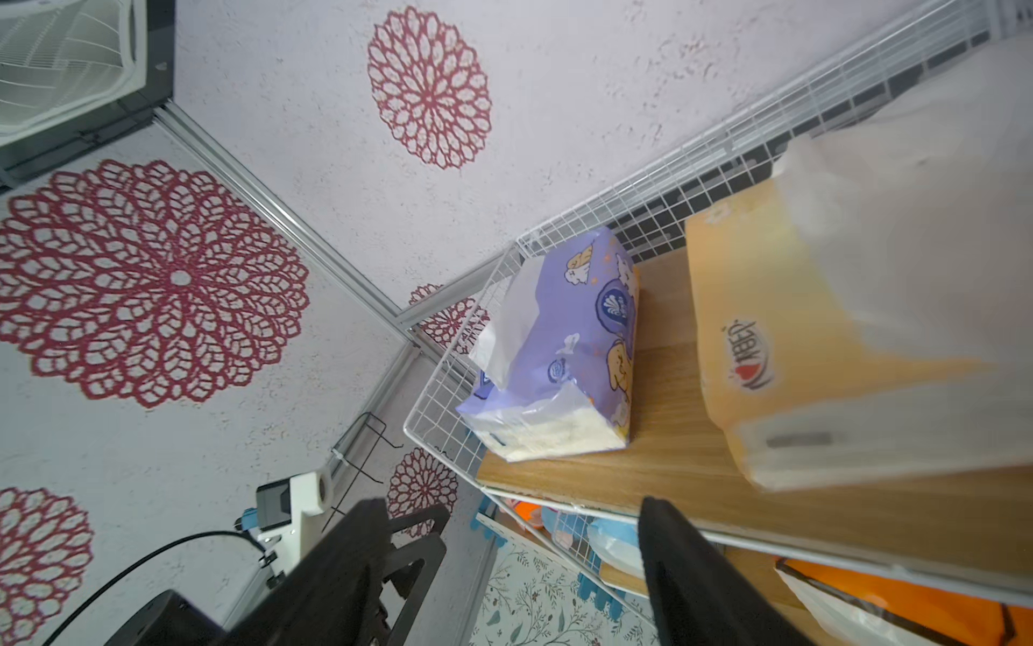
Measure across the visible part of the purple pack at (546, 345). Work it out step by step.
Actual size: about 13.8 cm
Edges: (540, 457), (553, 249)
Apparent size = sqrt((553 - 540)^2 + (457 - 249)^2) = 208 px
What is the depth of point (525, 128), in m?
0.435
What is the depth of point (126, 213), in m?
0.561
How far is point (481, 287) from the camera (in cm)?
62.9
